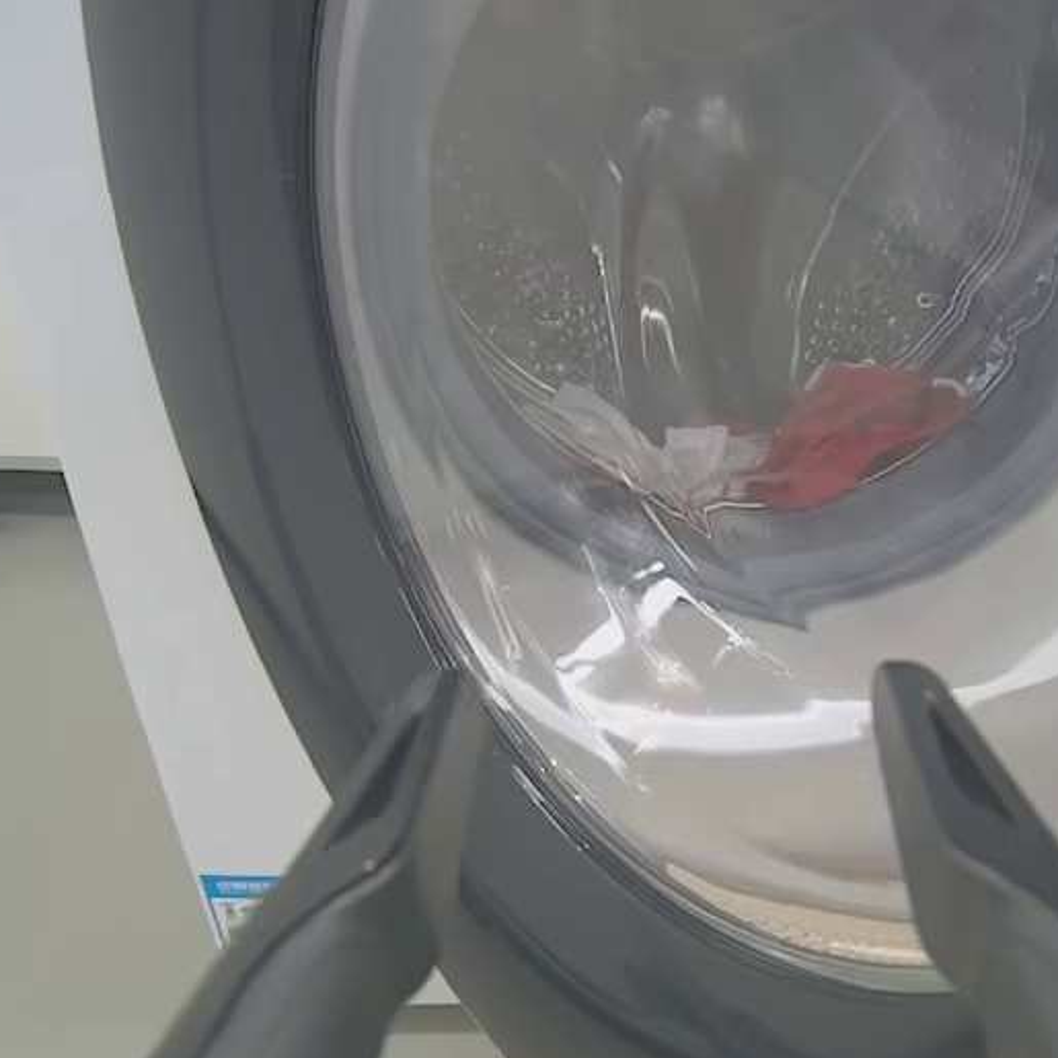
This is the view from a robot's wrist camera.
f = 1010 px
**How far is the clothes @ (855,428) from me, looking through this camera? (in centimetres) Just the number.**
44.0

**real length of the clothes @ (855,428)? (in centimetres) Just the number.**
8.8

